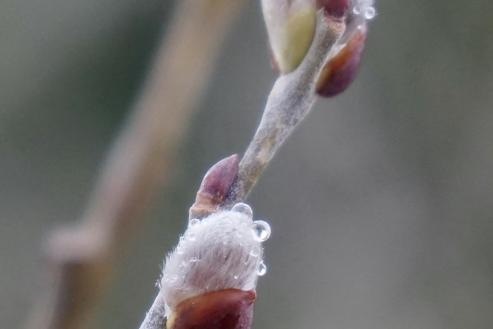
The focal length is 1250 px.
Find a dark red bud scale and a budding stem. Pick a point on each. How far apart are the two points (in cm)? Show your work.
Dark red bud scale: pixel (211, 325), depth ~ 9.0 cm
Budding stem: pixel (286, 107), depth ~ 9.4 cm
Gap across the image ~ 1.7 cm
Depth gap = 9.4 - 9.0 = 0.4 cm
Distance = sqrt(gap across the image**2 + depth gap**2) = sqrt(1.7**2 + 0.4**2) = 1.7 cm
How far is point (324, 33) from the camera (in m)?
0.10
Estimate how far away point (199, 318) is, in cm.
8.9
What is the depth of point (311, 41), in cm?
9.6
